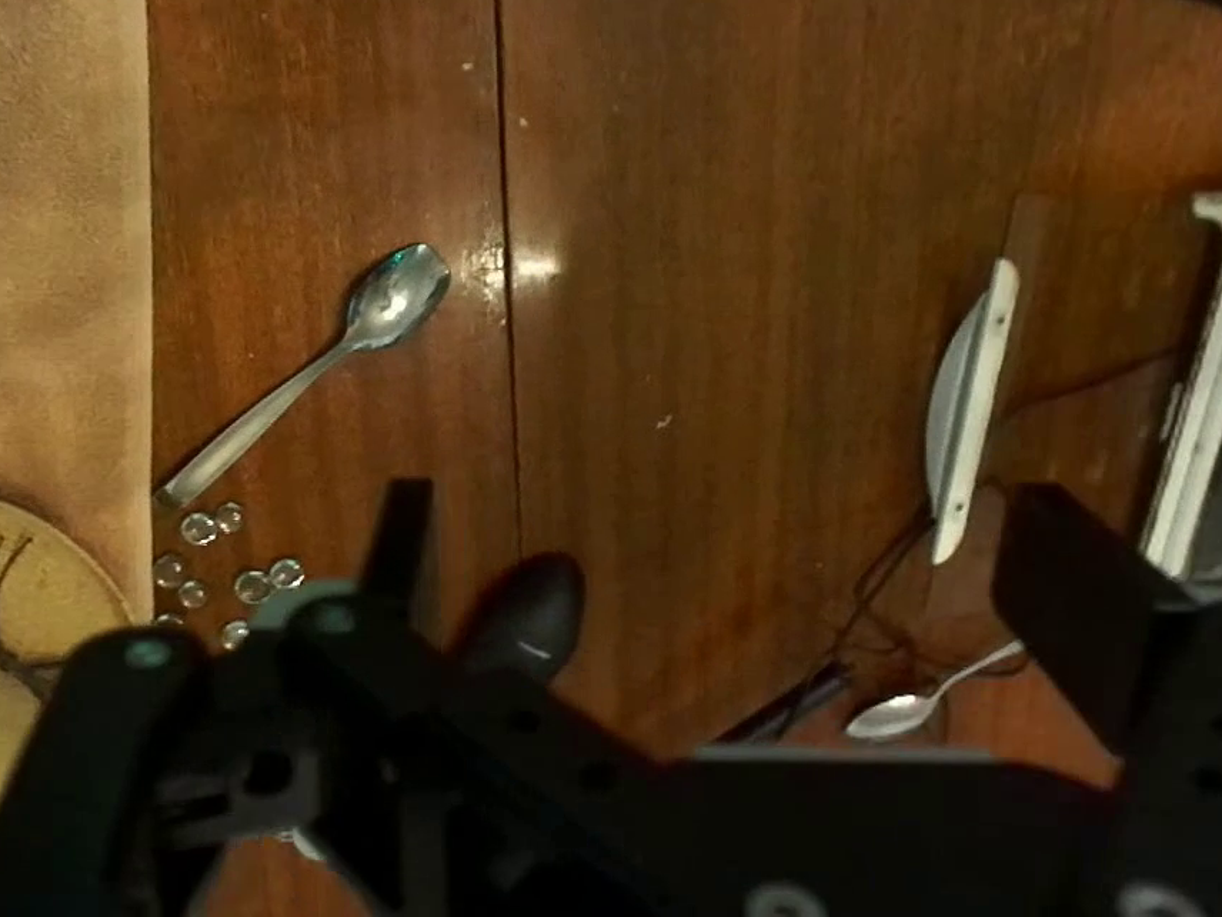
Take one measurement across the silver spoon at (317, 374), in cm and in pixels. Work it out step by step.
Real size ~ 19.2 cm
Edges: (190, 502), (437, 255)
Apparent size = sqrt((437 - 190)**2 + (502 - 255)**2) = 349 px
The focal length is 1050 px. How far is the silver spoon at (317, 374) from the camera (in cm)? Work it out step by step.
Depth = focal length * real size / apparent size = 1050 * 19.2 / 349 = 57.8 cm
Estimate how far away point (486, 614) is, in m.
0.631
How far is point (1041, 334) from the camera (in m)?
0.646
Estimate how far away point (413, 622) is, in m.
0.128
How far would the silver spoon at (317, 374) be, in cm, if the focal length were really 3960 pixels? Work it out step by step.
Depth = focal length * real size / apparent size = 3960 * 19.2 / 349 = 217.9 cm
